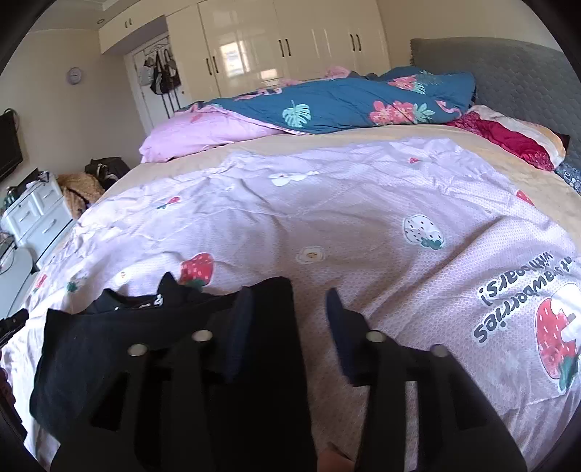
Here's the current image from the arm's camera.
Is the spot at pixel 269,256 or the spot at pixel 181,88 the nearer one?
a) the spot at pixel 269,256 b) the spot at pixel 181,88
a
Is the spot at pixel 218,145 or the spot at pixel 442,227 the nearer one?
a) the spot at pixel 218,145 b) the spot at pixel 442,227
b
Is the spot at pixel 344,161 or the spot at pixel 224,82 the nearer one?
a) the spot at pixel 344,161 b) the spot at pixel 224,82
a
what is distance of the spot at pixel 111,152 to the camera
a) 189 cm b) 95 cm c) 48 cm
a
